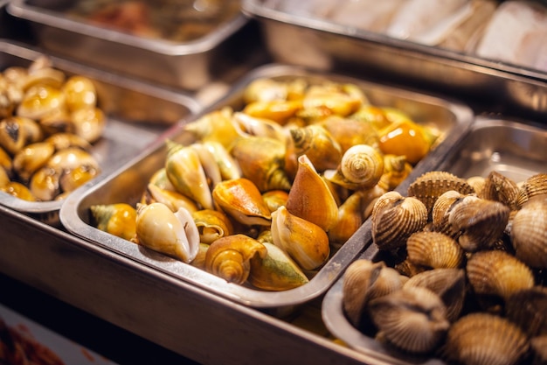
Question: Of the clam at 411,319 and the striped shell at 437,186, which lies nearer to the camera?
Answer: the clam

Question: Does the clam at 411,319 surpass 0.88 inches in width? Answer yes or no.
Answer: yes

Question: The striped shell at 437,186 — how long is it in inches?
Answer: 1.6 inches

